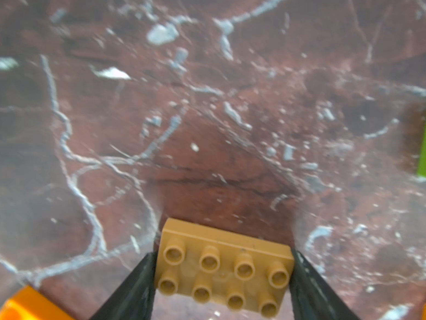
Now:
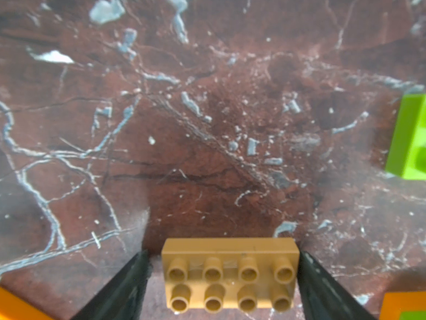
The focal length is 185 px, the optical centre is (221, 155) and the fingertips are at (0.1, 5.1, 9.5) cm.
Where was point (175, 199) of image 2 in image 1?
[213, 204]
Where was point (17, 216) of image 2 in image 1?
[63, 219]
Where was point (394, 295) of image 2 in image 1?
out of view
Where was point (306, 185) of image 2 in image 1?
[340, 189]
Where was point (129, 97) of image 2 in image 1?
[176, 108]
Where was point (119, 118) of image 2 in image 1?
[166, 126]
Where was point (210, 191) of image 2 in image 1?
[247, 195]
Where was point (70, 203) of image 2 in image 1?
[114, 207]
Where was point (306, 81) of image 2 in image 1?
[339, 91]
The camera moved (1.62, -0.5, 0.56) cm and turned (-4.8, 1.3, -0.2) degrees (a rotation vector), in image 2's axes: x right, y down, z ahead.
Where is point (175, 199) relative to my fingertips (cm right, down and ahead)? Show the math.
Same point in image 1: (213, 204)
Lens distortion: small
Corrected for the turn = (213, 204) rotated by (4.8, -1.3, 0.2) degrees = (209, 188)
Shift in x = 209 - 175 = 34 px
Pixels from centre = 209 - 221 = -12 px
Depth = (focal length · move right - pixels from centre · move ahead) / shift = (185 · 1.62 - (-12) · 0.56) / 34 = (299.7 - (-6.72)) / 34 = 306.42 / 34 = 9.0 cm
Right of the camera ≈ -2.3 cm
Down from the camera ≈ 2.0 cm
From the fingertips = (right, down, depth) - fingertips = (-2.3, 2.0, 9.0) - (0.1, 5.1, 9.5) = (-2.4, -3.1, -0.5) cm
Between the fingers? no
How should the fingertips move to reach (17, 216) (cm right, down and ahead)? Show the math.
Same point in image 1: (63, 219)
Lens distortion: small
Corrected for the turn = (63, 219) rotated by (4.8, -1.3, 0.2) degrees = (60, 203)
Shift in x = 60 - 17 = 43 px
Pixels from centre = 60 - 221 = -161 px
Depth = (focal length · move right - pixels from centre · move ahead) / shift = (185 · 1.62 - (-161) · 0.56) / 43 = (299.7 - (-90.16)) / 43 = 389.86 / 43 = 9.1 cm
Right of the camera ≈ -10.0 cm
Down from the camera ≈ 2.8 cm
From the fingertips = (right, down, depth) - fingertips = (-10.0, 2.8, 9.1) - (0.1, 5.1, 9.5) = (-10.1, -2.3, -0.4) cm
Between the fingers? no
